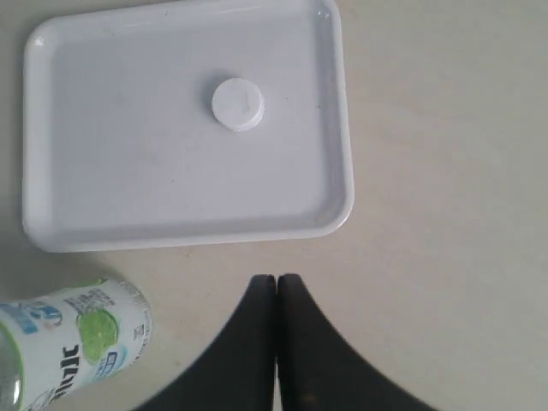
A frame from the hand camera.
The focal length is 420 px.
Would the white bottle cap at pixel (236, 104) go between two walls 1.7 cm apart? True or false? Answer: False.
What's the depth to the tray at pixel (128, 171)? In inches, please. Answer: About 13.5 in.
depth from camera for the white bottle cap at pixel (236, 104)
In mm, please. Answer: About 325 mm.
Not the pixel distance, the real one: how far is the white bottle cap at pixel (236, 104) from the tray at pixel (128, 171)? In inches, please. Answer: About 4.1 in.
